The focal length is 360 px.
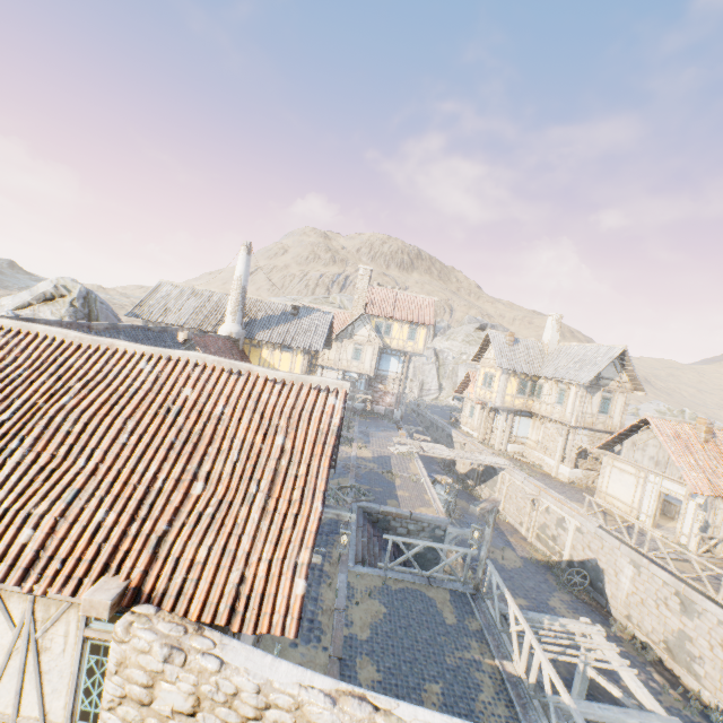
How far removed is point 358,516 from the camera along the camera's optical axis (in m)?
15.0

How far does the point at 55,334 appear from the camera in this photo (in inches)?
297

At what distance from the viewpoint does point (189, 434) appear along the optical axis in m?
6.48

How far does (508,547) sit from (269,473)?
20.4m

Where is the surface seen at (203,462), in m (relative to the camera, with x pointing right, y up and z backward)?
(-2.70, -1.73, -6.20)

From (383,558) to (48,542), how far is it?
11.2 meters

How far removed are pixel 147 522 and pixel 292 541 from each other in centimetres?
220

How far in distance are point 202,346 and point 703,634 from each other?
24130 mm

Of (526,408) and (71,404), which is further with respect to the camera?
(526,408)

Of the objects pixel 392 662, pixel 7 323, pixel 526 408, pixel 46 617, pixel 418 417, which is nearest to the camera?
pixel 46 617

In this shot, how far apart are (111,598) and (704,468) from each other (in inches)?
955

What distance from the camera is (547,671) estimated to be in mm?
7473

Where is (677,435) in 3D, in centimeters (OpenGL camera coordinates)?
(1660, -389, -1900)

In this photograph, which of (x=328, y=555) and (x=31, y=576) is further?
(x=328, y=555)

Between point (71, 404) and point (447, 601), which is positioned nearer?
point (71, 404)

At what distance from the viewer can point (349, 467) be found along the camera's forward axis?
20219mm

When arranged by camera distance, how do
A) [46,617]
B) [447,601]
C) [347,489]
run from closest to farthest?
[46,617], [447,601], [347,489]

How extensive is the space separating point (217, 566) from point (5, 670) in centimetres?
306

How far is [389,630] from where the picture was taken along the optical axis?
29.7ft

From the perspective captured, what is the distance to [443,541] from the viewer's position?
52.3 ft

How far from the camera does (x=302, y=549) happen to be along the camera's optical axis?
18.0ft

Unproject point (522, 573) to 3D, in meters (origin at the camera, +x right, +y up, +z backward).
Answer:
(8.38, -11.02, -18.81)

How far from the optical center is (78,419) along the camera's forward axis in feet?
21.0
